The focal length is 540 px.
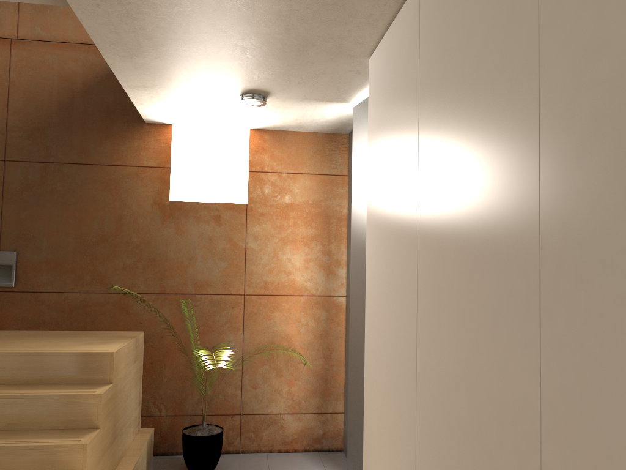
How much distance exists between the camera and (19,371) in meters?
3.05

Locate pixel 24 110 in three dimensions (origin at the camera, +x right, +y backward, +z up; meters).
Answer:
(-2.18, -4.09, 0.94)

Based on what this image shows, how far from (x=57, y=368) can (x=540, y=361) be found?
9.10ft

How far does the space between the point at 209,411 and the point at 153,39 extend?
2745 millimetres

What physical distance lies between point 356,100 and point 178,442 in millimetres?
2823

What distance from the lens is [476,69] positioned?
59.0 inches

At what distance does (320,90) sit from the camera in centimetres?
336

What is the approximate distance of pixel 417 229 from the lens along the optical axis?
1961mm

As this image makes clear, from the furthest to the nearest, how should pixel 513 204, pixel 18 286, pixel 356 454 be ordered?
pixel 18 286 → pixel 356 454 → pixel 513 204

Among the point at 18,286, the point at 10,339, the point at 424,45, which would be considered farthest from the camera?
the point at 18,286

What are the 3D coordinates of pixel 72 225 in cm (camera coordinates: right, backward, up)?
(-181, -408, 7)

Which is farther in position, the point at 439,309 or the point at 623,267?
the point at 439,309

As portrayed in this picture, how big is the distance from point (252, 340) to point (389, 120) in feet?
7.90

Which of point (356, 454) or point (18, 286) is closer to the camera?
point (356, 454)

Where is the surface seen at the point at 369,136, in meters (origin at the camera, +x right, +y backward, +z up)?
(0.29, -2.74, 0.50)

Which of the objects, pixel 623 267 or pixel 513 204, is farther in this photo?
pixel 513 204

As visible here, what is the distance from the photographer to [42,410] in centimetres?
282

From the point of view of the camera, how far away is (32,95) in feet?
13.4

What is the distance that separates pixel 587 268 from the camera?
997 mm

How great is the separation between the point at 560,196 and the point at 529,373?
391 mm

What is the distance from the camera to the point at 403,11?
2207mm

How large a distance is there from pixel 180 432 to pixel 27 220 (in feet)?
6.45

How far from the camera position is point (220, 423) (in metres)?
4.15
